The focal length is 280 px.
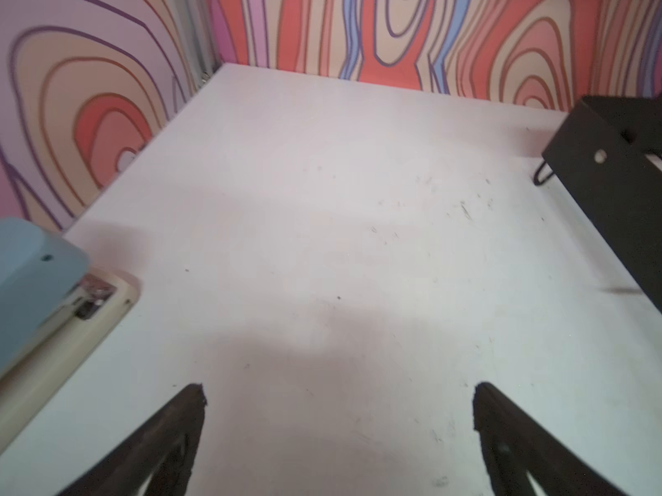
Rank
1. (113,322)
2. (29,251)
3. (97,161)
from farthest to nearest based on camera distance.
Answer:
(97,161) → (113,322) → (29,251)

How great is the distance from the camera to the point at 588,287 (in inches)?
7.83

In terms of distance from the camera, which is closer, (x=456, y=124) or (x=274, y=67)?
(x=456, y=124)

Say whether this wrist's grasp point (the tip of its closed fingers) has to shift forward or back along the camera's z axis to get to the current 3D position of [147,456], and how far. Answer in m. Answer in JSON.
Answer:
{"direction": "back", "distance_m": 0.024}

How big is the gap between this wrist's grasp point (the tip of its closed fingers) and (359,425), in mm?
66

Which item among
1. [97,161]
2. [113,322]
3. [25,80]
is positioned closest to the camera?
[113,322]

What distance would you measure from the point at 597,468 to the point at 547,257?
0.420 feet

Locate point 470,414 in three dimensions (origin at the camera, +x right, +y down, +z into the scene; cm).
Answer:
(7.7, 8.5, 15.1)

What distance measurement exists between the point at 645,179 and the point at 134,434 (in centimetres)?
28.0

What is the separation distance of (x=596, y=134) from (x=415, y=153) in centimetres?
14.1

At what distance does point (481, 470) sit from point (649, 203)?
182mm

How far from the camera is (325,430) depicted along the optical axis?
0.14 m

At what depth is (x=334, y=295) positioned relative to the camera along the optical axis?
0.19 m

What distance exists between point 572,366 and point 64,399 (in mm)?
289

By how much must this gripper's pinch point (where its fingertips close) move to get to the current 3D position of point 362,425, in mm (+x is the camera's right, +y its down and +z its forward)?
(15, 38, 52)

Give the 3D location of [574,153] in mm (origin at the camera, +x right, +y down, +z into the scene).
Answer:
(199, -72, 219)

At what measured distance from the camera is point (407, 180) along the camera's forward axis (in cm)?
26.2

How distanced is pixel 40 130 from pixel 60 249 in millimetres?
183

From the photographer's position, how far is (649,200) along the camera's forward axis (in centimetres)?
16.7

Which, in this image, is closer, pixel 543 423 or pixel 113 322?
pixel 543 423

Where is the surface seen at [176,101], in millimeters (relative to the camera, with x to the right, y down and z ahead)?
(-217, -194, 396)

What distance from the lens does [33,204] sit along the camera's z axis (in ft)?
0.81

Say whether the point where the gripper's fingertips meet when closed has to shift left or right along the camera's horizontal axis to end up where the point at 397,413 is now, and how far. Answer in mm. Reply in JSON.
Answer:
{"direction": "right", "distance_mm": 34}

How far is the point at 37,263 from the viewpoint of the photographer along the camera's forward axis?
5.12 inches

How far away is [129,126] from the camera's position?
328mm

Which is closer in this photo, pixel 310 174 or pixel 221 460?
pixel 221 460

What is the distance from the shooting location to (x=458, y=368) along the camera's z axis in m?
0.17
